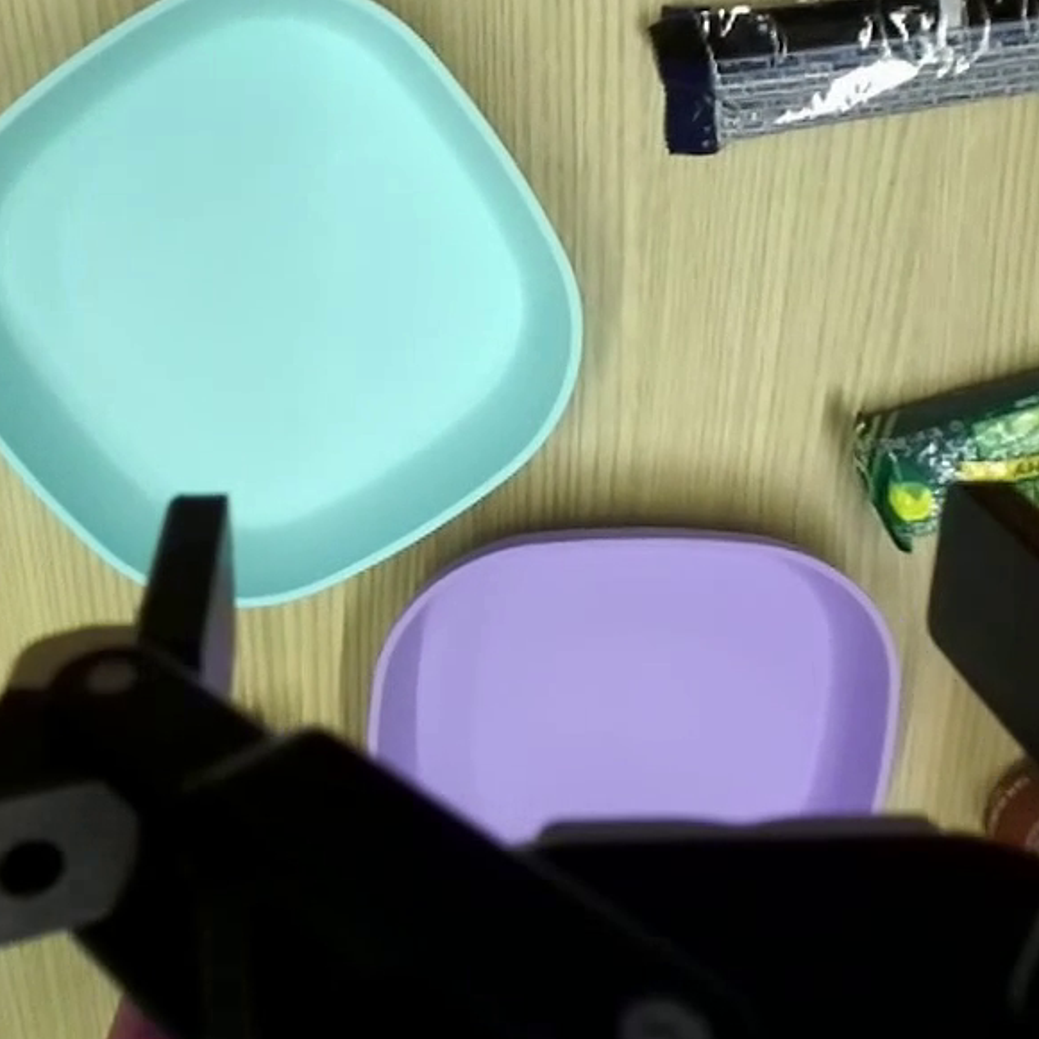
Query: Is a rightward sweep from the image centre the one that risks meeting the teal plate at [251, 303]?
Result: no
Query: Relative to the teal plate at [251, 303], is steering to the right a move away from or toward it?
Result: away from
